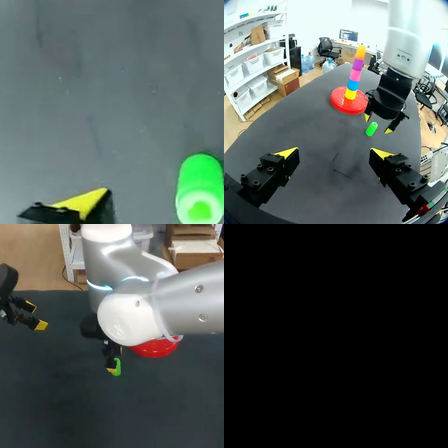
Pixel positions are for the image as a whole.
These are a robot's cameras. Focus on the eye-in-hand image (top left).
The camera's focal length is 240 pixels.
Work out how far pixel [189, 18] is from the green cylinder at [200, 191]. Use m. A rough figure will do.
~0.11 metres
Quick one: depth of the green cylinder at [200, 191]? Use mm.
~98 millimetres
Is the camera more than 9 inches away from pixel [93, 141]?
No
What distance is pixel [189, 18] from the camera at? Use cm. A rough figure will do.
~14 centimetres
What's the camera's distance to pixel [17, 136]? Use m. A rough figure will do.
~0.21 metres
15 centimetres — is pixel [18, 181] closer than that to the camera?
No
